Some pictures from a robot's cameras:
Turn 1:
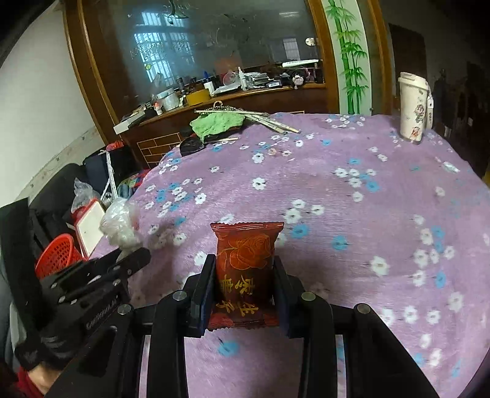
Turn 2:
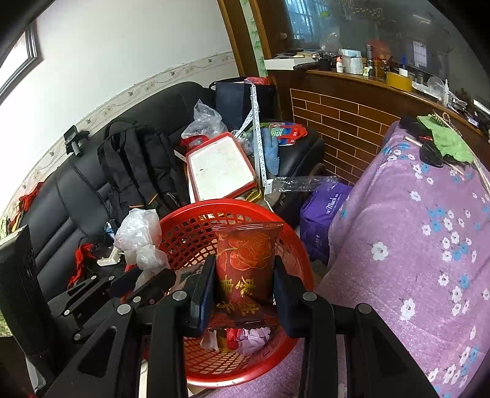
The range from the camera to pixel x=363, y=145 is 65.7 cm.
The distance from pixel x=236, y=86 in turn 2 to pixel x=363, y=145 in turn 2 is 64.2 cm.
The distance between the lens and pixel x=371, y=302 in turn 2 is 14.1 cm.
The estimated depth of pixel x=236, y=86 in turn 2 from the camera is 75.4 cm.
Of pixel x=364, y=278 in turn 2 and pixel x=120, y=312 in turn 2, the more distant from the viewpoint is pixel x=364, y=278 in turn 2.
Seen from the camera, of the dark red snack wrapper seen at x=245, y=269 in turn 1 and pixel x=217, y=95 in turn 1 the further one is pixel x=217, y=95 in turn 1.
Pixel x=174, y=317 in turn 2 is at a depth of 6.3 cm.
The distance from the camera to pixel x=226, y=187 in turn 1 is 32.5 cm.
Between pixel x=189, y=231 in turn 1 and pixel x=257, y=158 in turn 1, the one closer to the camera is pixel x=189, y=231 in turn 1.
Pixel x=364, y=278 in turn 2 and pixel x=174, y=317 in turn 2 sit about 18.7 cm from each other.
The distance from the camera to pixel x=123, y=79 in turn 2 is 72.4 cm.
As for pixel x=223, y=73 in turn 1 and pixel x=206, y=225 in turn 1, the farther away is pixel x=223, y=73 in turn 1.
